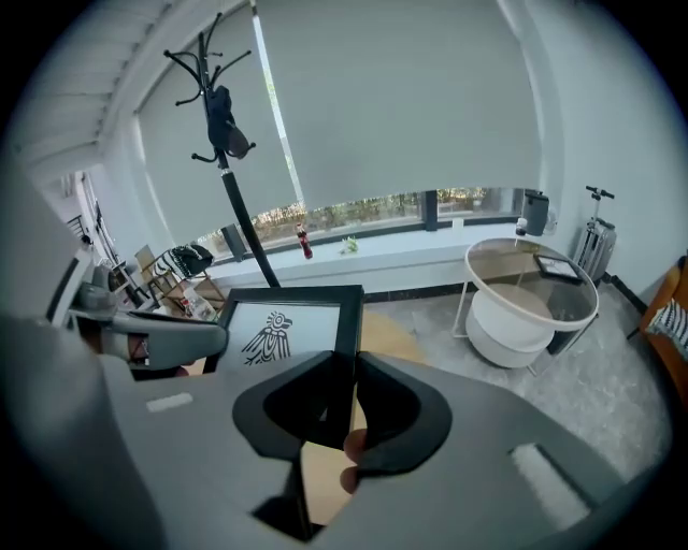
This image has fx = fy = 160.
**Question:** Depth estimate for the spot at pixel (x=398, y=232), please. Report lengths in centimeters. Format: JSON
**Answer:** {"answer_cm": 112.0}

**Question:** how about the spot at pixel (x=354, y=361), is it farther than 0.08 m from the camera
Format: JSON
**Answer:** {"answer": true}

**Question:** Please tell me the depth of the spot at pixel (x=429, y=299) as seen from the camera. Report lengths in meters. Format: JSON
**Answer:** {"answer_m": 1.052}

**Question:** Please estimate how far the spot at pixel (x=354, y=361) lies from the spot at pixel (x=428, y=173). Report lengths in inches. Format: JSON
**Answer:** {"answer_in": 41.9}

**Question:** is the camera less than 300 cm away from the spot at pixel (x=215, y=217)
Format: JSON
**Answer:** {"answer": true}

